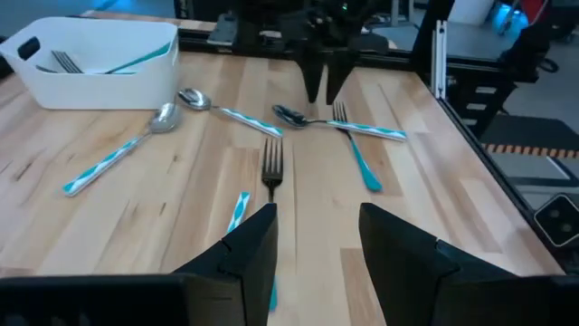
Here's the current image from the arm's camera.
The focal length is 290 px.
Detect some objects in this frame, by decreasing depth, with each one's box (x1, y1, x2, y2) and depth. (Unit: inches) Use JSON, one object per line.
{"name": "white plastic basket", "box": [0, 17, 178, 110], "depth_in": 18.1}
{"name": "spoon with patterned handle", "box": [178, 89, 283, 138], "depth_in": 17.3}
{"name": "teal patterned utensil handle", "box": [327, 120, 407, 141], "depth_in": 17.2}
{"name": "teal patterned utensil handle", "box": [221, 108, 283, 138], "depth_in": 16.3}
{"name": "spoon with patterned handle", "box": [62, 103, 181, 197], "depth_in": 15.5}
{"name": "teal patterned utensil handle", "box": [351, 139, 383, 192], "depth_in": 14.1}
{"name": "teal patterned utensil handle", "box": [227, 192, 251, 233], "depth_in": 12.2}
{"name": "teal patterned utensil handle", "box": [62, 137, 143, 197], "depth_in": 12.0}

